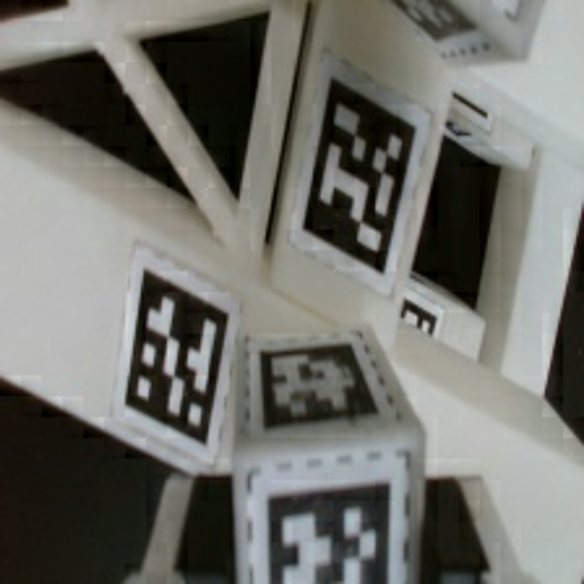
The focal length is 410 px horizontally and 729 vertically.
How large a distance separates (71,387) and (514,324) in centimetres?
16.4

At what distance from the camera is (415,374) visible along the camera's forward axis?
0.330ft

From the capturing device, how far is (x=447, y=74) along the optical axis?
3.54 inches

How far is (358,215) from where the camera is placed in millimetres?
95

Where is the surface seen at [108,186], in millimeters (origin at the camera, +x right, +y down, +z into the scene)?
(-45, -14, 99)

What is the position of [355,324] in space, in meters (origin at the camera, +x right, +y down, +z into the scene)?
(0.014, 0.005, 0.099)

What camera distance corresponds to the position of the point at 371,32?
89 millimetres

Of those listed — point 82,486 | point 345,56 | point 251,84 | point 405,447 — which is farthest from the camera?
point 82,486

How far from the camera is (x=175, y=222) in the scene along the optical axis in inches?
4.02

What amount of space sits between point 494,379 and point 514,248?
72mm

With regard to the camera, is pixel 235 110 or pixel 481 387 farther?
pixel 235 110

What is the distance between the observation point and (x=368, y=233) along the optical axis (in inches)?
3.75

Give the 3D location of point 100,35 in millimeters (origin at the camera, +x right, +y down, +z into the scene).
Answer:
(-45, -33, 96)

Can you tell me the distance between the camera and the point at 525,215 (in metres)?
0.170

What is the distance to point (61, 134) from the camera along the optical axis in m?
0.109

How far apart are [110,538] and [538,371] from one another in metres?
0.210

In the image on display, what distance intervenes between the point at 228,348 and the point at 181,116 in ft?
0.116

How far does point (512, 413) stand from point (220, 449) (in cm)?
7.4

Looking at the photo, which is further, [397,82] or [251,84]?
[251,84]

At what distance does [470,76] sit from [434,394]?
42mm

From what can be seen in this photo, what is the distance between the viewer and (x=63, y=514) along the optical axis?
21.2cm

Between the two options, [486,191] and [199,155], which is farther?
[486,191]

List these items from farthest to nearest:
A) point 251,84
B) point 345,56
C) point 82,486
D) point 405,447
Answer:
point 82,486
point 251,84
point 345,56
point 405,447
